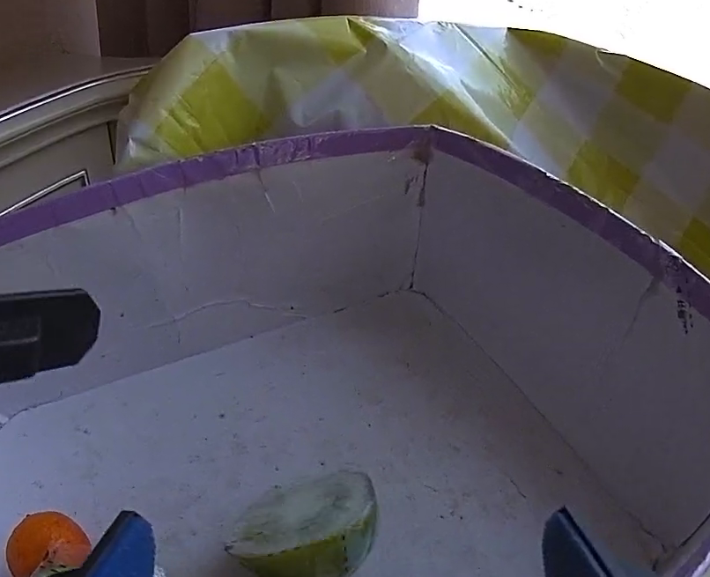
What's the z-distance of the surface at (148, 262) from the camera? Measure in cm. Round it. Return JSON.
Answer: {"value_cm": 28}
Which sits closer to the camera, the surface at (532, 67) or the surface at (56, 501), in this frame? Return JSON.
Answer: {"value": "surface at (56, 501)"}
Need to know the nearer one: the surface at (499, 299) or the surface at (690, 3). Return JSON.
Answer: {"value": "surface at (499, 299)"}
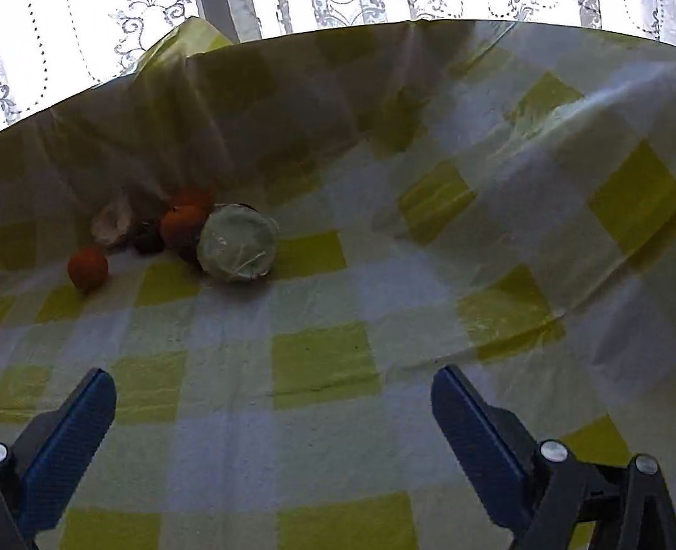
What's the z-distance of the surface at (51, 90) from the camera? Measure in cm. Round it. Return JSON.
Answer: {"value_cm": 34}
Which sits closer to the camera, the surface at (262, 50) or the surface at (327, 434), in this frame? Return JSON.
Answer: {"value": "surface at (327, 434)"}
Need to know the nearer one: the surface at (353, 276) or the surface at (554, 217). Return JSON.
Answer: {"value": "surface at (554, 217)"}
